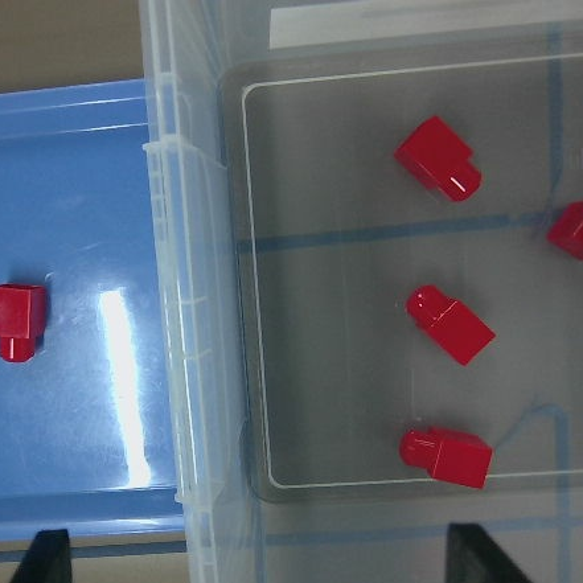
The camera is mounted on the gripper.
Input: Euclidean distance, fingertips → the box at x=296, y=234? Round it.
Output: About 13 inches
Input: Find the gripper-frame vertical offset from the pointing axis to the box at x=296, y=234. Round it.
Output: Up 4 inches
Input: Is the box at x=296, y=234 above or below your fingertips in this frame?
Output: Above
